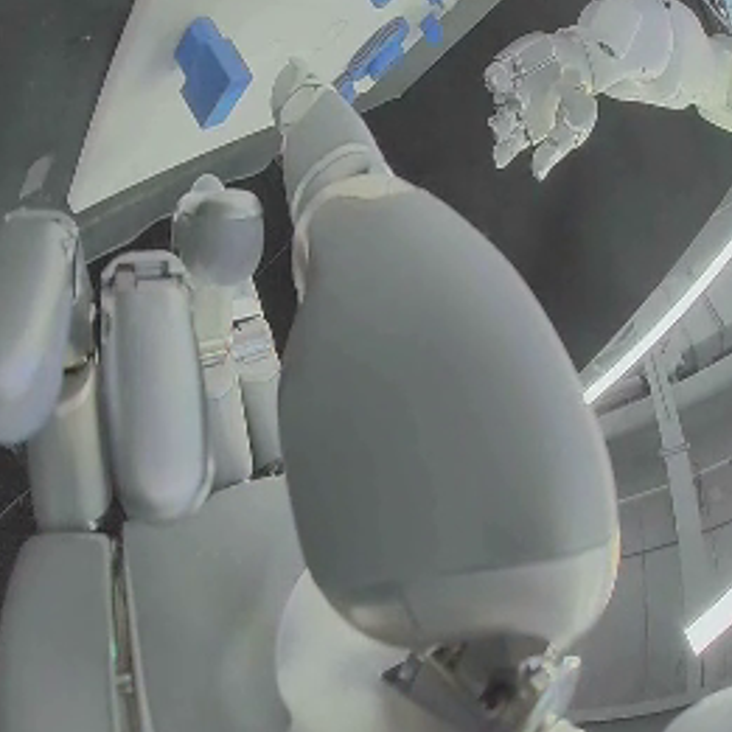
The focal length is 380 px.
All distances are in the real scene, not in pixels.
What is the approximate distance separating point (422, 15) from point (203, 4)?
0.278 m

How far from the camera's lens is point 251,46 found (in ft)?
0.408

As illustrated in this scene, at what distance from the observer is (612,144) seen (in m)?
0.963

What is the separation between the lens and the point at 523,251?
1108 mm

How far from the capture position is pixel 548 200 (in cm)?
104.0

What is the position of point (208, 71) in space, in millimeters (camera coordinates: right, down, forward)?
(-45, -67, 88)

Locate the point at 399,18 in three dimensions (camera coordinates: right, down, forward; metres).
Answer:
(0.032, -0.208, 0.234)

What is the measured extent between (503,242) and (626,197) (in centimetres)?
47.6

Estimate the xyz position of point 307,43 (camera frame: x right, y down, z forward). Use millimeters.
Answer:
(-28, -133, 163)

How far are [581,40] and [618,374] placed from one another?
2.374 metres

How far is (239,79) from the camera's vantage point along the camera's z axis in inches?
3.65

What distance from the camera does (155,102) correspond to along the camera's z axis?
0.110 m

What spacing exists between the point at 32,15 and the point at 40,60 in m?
0.014

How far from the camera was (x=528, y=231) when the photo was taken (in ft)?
3.548

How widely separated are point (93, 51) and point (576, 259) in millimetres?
1331

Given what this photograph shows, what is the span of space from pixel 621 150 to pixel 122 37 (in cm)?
134.3

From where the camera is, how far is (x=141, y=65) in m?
0.084

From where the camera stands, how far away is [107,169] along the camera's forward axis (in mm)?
124
